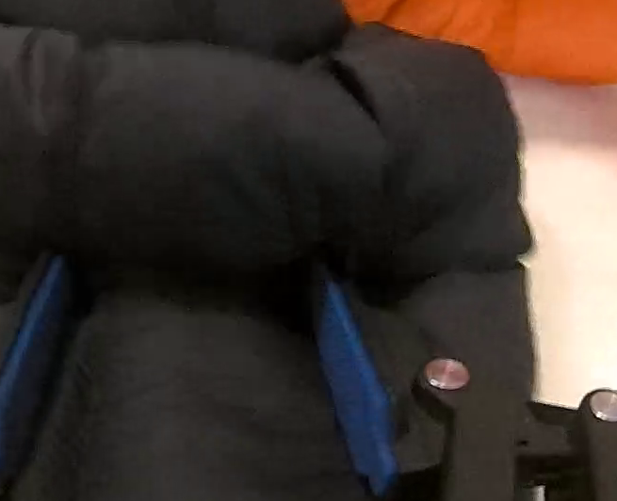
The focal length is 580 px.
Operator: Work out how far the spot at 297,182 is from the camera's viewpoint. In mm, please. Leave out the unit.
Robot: 106
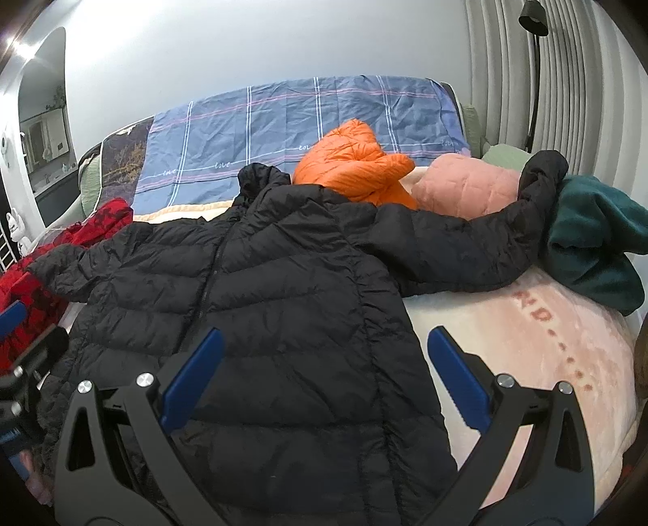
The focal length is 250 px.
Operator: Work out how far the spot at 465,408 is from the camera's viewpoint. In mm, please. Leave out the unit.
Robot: 67
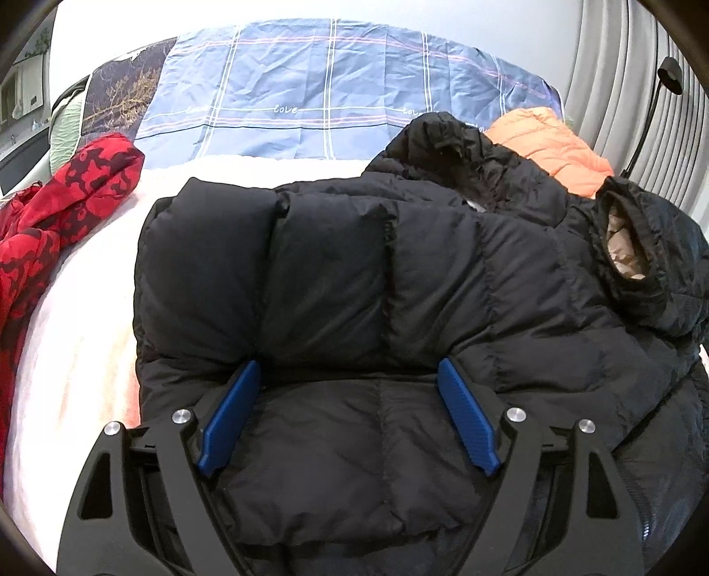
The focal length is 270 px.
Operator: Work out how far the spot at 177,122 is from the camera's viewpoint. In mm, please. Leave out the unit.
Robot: 518
